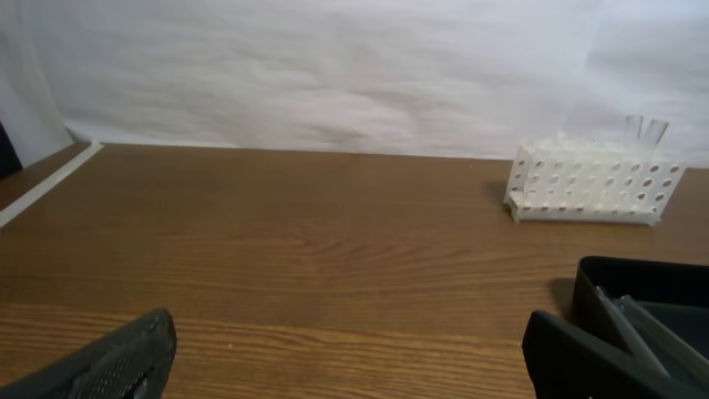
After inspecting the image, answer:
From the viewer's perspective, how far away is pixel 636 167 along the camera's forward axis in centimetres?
41.6

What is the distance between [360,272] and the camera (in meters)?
0.372

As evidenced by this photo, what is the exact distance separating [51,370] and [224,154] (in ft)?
1.950

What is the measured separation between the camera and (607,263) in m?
0.327

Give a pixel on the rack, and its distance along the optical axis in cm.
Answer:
(594, 176), 42.7 cm

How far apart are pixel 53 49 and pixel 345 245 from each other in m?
0.608

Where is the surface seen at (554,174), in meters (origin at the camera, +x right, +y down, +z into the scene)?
(0.249, -0.031, 0.429)

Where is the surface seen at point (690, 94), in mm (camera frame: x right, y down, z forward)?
(524, -161, 544)

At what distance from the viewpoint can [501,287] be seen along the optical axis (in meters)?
0.354

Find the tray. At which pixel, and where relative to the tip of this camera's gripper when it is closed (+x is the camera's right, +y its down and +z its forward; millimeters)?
(620, 276), offset (253, 35, 233)

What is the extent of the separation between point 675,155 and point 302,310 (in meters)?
0.465

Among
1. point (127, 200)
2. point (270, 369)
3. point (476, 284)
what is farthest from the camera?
point (127, 200)

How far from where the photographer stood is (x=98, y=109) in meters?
0.642

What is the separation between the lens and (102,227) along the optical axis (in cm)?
43.5

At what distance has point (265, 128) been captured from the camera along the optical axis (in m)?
0.632

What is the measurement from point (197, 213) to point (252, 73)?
0.256 m

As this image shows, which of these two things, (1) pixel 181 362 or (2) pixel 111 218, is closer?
(1) pixel 181 362

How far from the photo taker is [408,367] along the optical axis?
27.9cm

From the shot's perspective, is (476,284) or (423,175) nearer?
(476,284)
